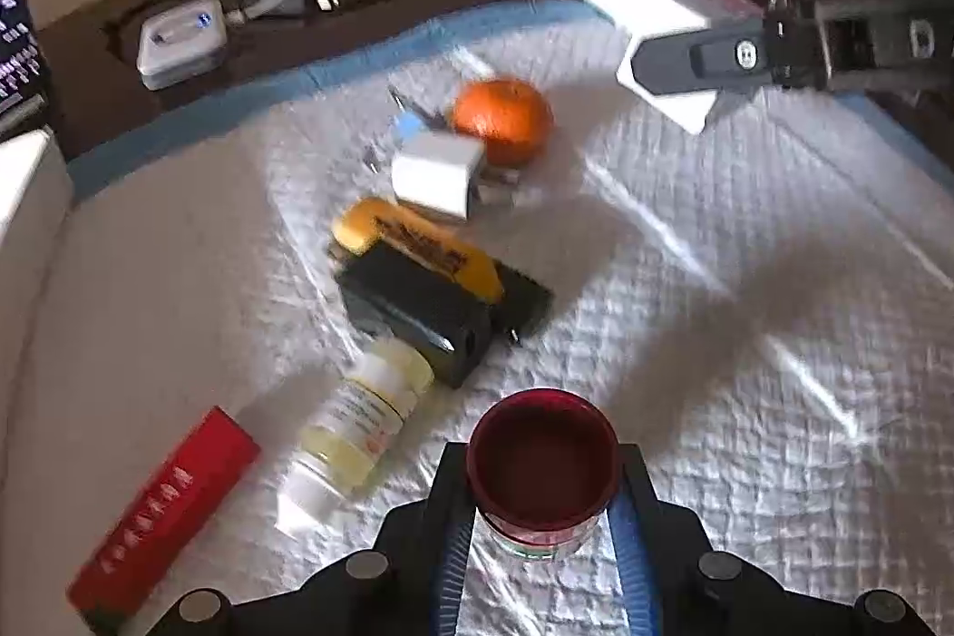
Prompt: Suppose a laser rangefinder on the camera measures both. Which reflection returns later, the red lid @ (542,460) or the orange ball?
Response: the orange ball

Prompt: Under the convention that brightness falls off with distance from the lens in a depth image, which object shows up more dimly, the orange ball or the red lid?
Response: the orange ball

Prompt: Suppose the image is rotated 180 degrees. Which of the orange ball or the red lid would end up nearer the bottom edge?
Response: the orange ball

